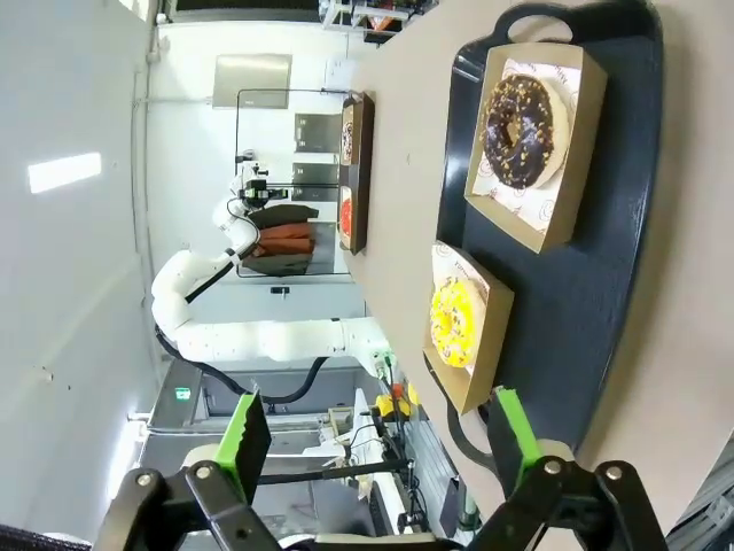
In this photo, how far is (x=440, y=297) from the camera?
44.2cm

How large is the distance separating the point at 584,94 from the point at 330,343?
1012mm

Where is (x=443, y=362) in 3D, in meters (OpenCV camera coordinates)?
(0.084, 0.084, 0.457)

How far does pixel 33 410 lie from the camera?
1.83 meters

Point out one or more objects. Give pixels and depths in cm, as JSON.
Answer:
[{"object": "yellow donut", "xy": [455, 320], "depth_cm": 41.1}, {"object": "chocolate donut", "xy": [523, 115], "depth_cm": 28.4}]

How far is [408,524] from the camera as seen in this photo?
968 mm

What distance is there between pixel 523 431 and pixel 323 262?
179.59 inches

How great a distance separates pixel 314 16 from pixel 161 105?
184.9cm

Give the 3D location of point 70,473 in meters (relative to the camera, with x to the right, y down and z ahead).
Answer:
(-2.064, 1.293, 2.148)

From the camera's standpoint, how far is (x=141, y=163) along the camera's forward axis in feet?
12.06

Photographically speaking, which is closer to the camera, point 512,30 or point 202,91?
point 512,30

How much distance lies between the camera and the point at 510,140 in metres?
0.31

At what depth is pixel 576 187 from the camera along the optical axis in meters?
0.26

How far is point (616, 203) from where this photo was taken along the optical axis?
0.24 metres

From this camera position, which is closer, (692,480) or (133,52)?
(692,480)

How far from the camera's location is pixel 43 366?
6.564 feet

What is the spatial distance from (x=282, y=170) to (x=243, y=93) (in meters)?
0.93
